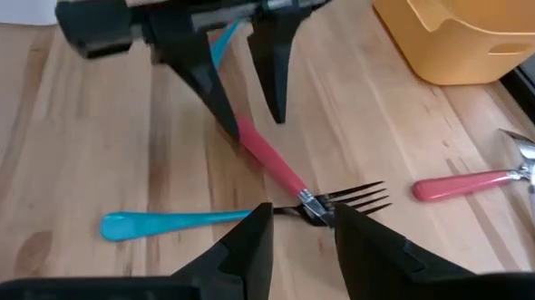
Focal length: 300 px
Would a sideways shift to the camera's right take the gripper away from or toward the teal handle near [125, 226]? away from
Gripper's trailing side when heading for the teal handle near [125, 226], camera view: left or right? right
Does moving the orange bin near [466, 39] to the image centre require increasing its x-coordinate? no
